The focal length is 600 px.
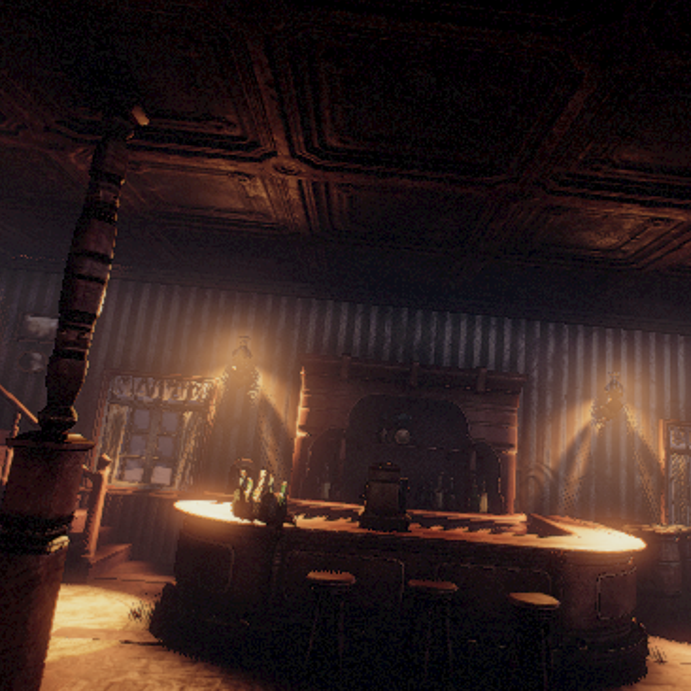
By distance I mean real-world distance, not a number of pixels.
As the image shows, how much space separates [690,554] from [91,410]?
26.6ft

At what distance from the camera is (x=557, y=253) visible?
635cm

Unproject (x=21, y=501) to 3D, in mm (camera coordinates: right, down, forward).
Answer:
(-1810, 865, 3673)

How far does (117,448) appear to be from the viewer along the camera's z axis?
8700 mm

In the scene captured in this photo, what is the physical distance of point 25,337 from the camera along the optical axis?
8958 millimetres

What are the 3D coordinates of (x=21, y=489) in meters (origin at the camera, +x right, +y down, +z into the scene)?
(-1.82, 0.80, 3.68)

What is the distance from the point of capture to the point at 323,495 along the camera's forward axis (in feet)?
26.8

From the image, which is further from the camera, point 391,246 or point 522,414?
point 522,414

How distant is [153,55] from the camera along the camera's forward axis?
3644 millimetres

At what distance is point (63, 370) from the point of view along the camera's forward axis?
3819mm

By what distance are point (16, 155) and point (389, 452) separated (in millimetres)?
5657

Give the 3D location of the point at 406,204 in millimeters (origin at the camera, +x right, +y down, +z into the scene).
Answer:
(579, -1310, 5481)

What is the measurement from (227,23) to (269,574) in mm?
4547

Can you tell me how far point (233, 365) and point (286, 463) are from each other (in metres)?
1.58

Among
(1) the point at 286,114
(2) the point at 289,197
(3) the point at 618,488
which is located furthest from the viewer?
(3) the point at 618,488

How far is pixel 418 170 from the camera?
4748 mm

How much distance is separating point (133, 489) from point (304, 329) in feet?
10.3

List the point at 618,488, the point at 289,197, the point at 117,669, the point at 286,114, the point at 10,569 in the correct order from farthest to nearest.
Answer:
the point at 618,488
the point at 289,197
the point at 117,669
the point at 286,114
the point at 10,569

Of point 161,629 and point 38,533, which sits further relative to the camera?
point 161,629

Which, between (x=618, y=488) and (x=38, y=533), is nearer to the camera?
(x=38, y=533)

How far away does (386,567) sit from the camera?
5.68m

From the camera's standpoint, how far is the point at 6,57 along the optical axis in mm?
3886

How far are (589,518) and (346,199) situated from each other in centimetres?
590
